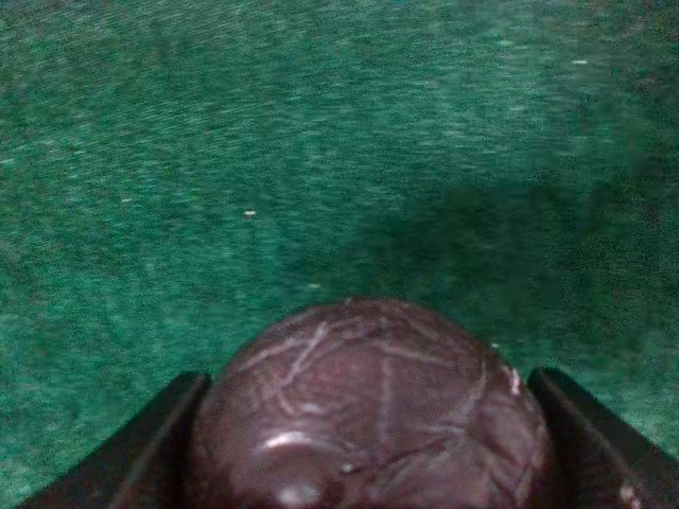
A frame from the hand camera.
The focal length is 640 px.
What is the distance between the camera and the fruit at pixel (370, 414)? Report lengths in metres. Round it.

0.08 m

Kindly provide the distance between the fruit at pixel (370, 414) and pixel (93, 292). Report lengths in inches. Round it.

6 in

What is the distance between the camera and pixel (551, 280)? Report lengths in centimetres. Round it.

21 cm

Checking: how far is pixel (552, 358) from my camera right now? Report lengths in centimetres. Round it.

21 cm

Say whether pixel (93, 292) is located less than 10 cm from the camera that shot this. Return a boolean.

false

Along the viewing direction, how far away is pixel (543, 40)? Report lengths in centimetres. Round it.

19 cm

